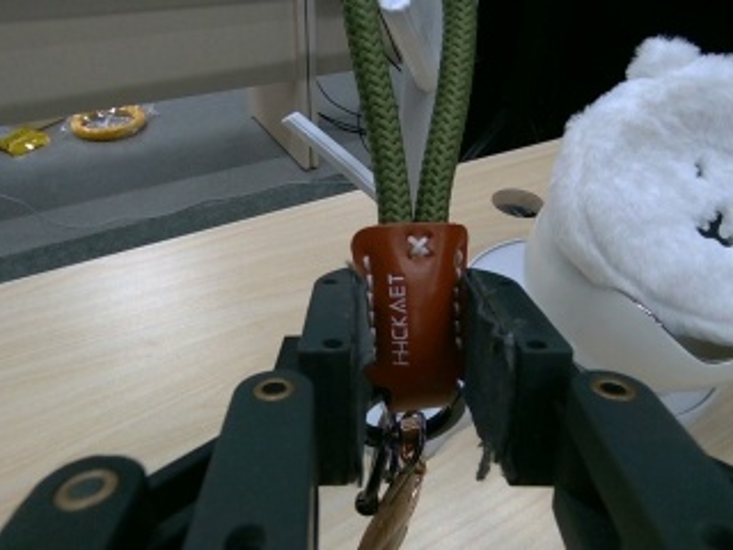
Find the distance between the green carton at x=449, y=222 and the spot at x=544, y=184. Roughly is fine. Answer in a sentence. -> I don't see a green carton.
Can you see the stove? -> no
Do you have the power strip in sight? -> no
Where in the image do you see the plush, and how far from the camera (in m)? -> x=708, y=207, 0.22m
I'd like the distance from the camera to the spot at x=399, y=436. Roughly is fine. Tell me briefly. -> 0.10m, roughly.
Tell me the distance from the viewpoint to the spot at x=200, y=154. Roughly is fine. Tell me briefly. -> Somewhere near 1.85m.
